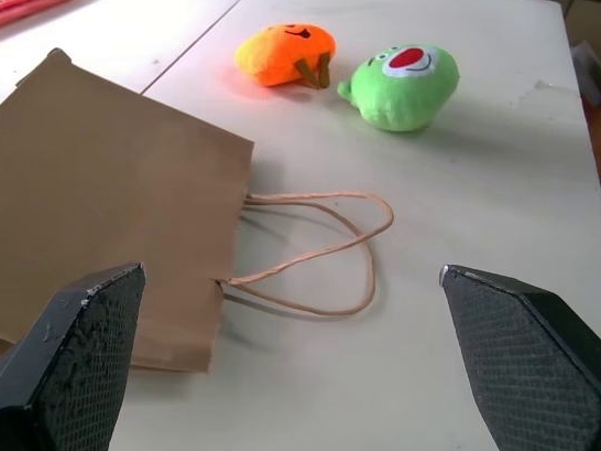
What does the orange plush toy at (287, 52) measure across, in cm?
About 4.9 cm.

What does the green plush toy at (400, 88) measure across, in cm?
About 8.1 cm.

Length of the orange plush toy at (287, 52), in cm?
About 8.6 cm.

